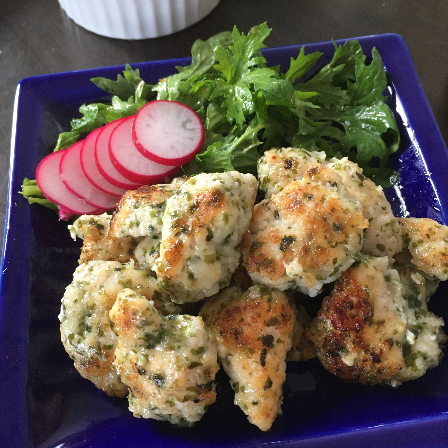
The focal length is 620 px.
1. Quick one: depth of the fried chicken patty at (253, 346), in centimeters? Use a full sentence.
Relative to the camera, the fried chicken patty at (253, 346) sits at a depth of 22.5 centimeters.
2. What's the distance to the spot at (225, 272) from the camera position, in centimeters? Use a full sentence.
From where the picture was taken, the spot at (225, 272) is about 23.1 centimeters away.
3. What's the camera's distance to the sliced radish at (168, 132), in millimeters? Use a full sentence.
The distance from the camera to the sliced radish at (168, 132) is 285 millimeters.
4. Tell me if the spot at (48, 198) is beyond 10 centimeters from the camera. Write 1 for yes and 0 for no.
1
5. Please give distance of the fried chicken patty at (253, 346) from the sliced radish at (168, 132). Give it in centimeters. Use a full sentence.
The distance from the fried chicken patty at (253, 346) to the sliced radish at (168, 132) is 11.2 centimeters.
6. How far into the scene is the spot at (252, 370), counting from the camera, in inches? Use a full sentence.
The spot at (252, 370) lies at roughly 8.8 inches from the camera.
